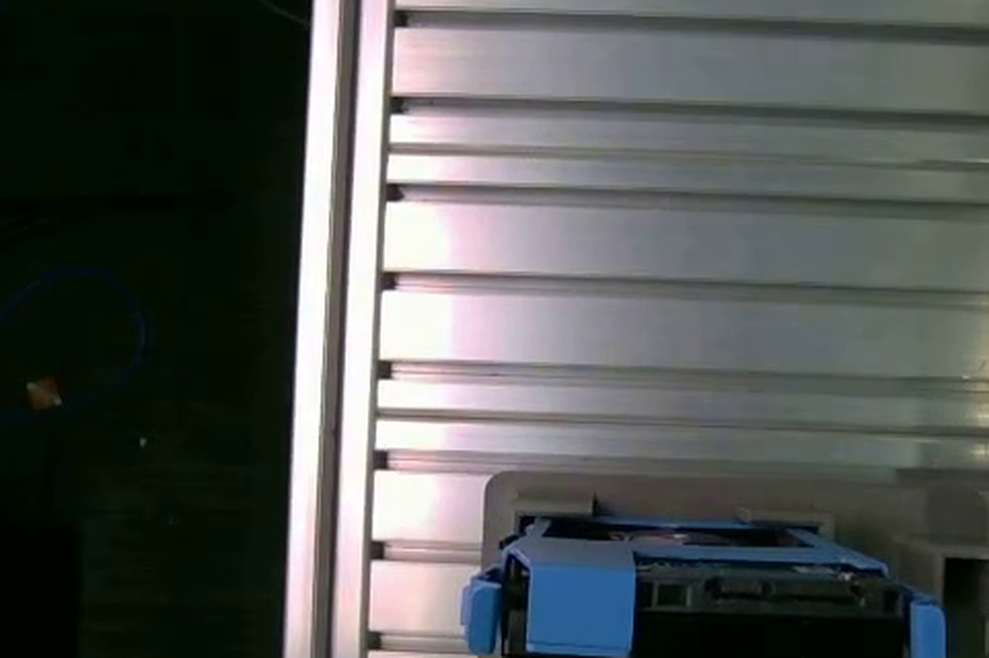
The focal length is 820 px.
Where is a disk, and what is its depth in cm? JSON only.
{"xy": [704, 599], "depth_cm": 20.2}
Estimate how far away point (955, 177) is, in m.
0.359
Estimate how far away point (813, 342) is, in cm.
35.7
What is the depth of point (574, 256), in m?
0.359
